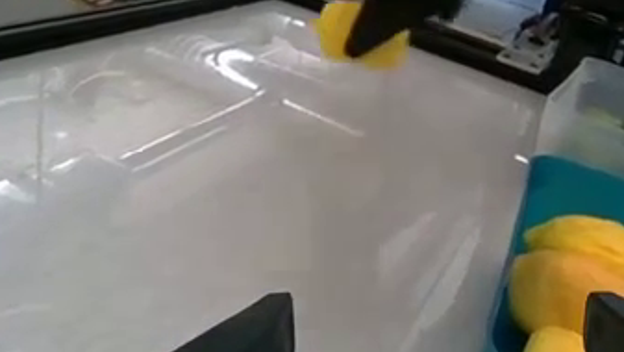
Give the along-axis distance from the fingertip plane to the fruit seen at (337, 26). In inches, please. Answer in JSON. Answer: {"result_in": 13.9}
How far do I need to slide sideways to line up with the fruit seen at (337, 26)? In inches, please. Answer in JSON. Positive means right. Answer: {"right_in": -1.8}
